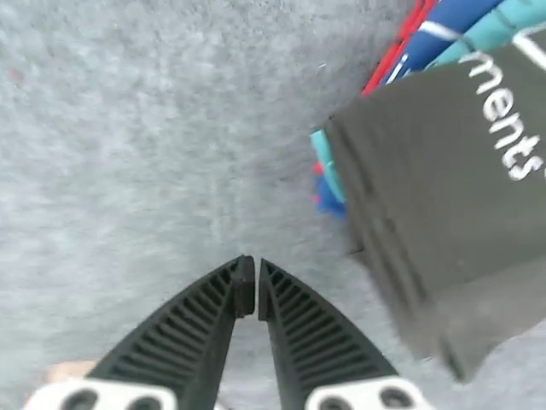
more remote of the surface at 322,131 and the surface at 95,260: The surface at 95,260.
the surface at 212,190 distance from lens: 9.8 inches.
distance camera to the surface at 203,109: 9.3 inches.
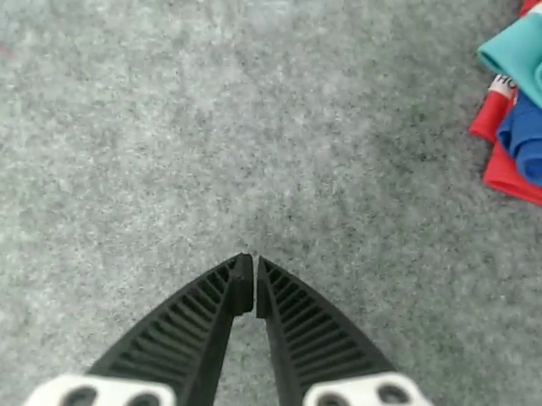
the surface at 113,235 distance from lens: 5.5 inches.
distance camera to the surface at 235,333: 5.3 inches.
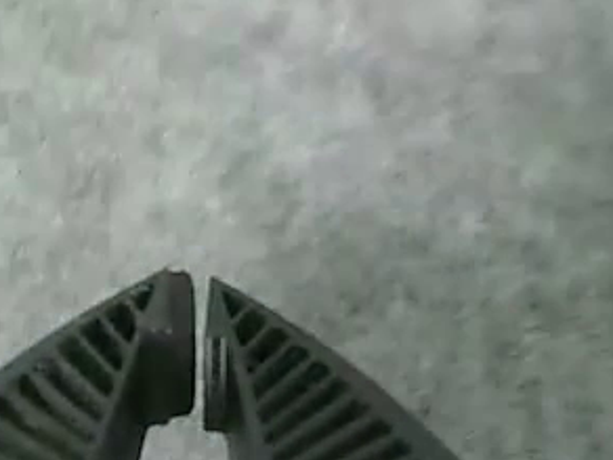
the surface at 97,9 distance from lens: 7.6 inches.
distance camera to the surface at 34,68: 7.4 inches.
